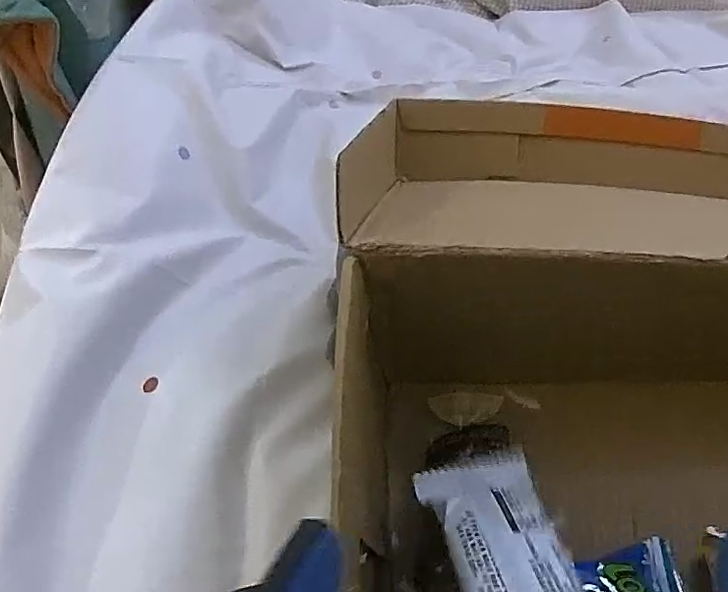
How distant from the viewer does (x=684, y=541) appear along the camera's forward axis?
8.46 inches

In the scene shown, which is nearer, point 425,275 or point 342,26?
point 425,275

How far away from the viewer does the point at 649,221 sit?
217mm

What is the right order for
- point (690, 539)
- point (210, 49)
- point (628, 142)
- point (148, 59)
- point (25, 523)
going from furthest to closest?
point (210, 49)
point (148, 59)
point (628, 142)
point (25, 523)
point (690, 539)

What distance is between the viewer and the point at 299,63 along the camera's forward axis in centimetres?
54.2

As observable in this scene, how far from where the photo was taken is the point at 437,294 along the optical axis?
0.660 feet

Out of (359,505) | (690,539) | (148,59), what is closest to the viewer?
(359,505)

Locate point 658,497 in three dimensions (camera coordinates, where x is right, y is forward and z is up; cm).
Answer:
(12.4, 22.7, -8.6)

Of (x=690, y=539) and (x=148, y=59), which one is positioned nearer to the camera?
(x=690, y=539)

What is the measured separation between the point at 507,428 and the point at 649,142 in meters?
0.200

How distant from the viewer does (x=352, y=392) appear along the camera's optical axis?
17.7 centimetres

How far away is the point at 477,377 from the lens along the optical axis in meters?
0.259

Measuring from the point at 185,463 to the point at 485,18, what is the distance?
694mm

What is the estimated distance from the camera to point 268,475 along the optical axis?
28.6cm

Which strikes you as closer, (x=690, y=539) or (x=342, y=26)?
(x=690, y=539)

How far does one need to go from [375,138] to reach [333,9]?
1.381ft

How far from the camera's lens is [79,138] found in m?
0.383

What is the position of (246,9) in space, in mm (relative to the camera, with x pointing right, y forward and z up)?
(-119, 500, 256)

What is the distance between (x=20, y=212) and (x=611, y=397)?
0.624 meters

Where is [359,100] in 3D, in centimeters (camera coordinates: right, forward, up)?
(-1.0, 52.7, 17.4)

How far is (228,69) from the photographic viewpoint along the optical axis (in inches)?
18.94

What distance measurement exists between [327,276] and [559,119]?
16.9 cm

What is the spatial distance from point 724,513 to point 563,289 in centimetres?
13.4
